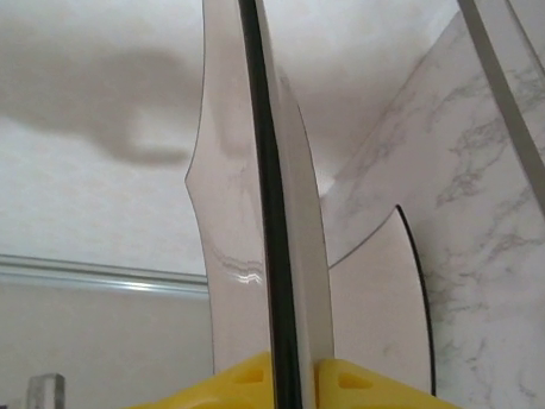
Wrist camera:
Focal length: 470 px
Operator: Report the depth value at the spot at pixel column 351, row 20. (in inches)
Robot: 18.3 inches
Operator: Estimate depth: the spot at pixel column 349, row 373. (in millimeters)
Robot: 82 millimeters
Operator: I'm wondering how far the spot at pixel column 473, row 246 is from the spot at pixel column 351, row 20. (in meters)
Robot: 0.251 meters
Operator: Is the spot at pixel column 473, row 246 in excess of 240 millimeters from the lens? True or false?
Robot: True
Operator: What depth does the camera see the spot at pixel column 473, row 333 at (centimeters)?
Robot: 37.1 centimeters
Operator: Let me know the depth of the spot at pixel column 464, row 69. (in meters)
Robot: 0.431 meters
